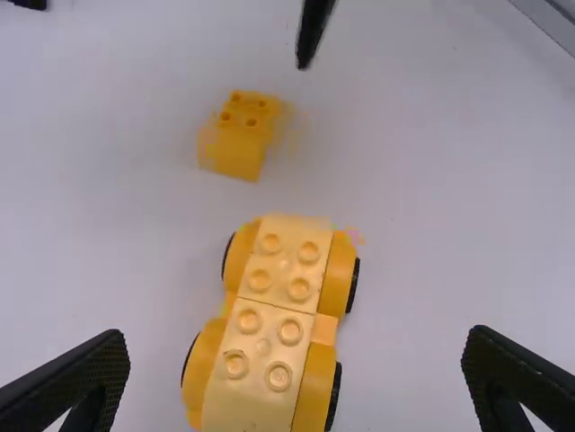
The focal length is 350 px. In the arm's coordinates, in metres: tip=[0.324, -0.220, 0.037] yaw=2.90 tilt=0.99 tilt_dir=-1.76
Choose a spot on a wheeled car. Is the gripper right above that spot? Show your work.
Wheeled car: at (269, 310)
Spot straight below the gripper: (305, 365)
Gap right in the image ~ -0.013 m
Gap up in the image ~ 0.019 m
Image right, in the arm's axes = (cos(yaw), sin(yaw)) = (cos(2.90), sin(2.90)) = (-0.971, 0.239)
Image up, in the arm's axes = (-sin(yaw), cos(yaw)) = (-0.239, -0.971)
Move = gap right * image right + gap up * image up = -0.013 * (-0.971, 0.239) + 0.019 * (-0.239, -0.971) = (0.008, -0.022) m
Goal = tip + move = (0.324, -0.220) + (0.008, -0.022) = (0.332, -0.242) m
Length of the move = sqrt(0.008**2 + (-0.022)**2) = 0.023 m
Lined up (within 0.02 m)? 0.023 >= 0.02, so no
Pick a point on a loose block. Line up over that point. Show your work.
Loose block: at (238, 136)
Spot straight below the gripper: (305, 365)
Gap right in the image ~ -0.037 m
Gap up in the image ~ 0.124 m
Image right, in the arm's axes = (cos(yaw), sin(yaw)) = (cos(2.90), sin(2.90)) = (-0.971, 0.239)
Image up, in the arm's axes = (-sin(yaw), cos(yaw)) = (-0.239, -0.971)
Move = gap right * image right + gap up * image up = -0.037 * (-0.971, 0.239) + 0.124 * (-0.239, -0.971) = (0.006, -0.129) m
Goal = tip + move = (0.324, -0.220) + (0.006, -0.129) = (0.330, -0.349) m
Length of the move = sqrt(0.006**2 + (-0.129)**2) = 0.129 m
Lined up to begin with (within 0.02 m)? 0.129 >= 0.02, so no
